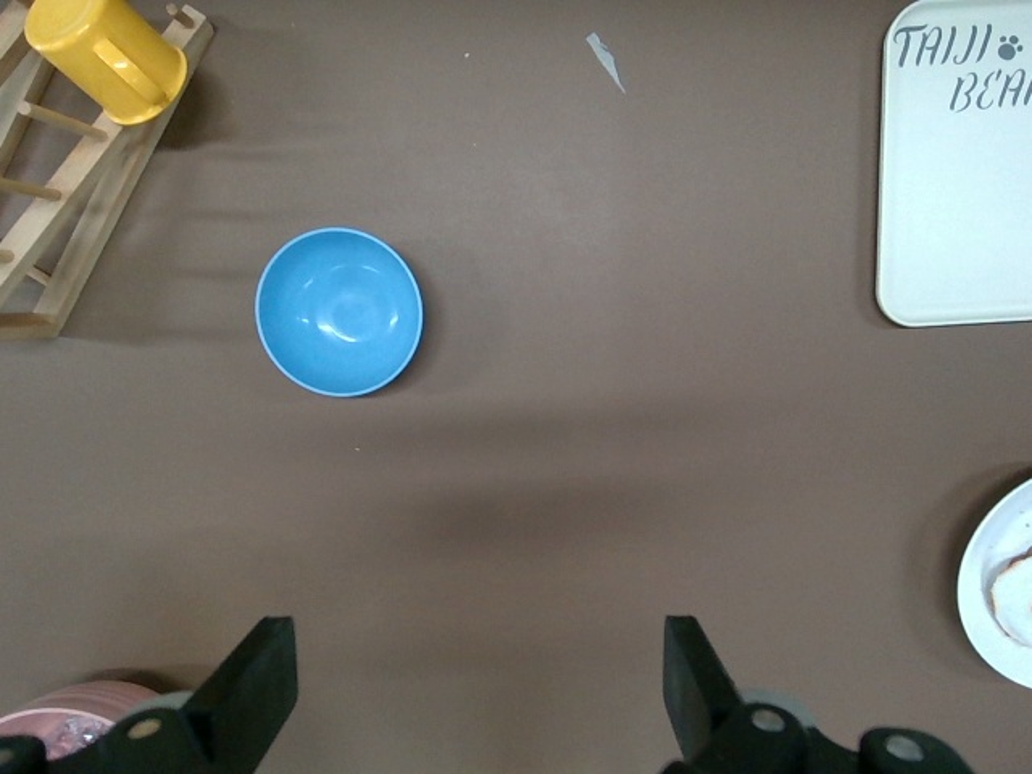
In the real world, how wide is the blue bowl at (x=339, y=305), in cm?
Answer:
Roughly 13.2 cm.
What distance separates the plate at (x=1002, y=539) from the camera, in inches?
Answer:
Roughly 22.2 in.
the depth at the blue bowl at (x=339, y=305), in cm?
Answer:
Roughly 53.2 cm.
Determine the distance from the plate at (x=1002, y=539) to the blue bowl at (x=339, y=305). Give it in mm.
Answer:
Roughly 630 mm.
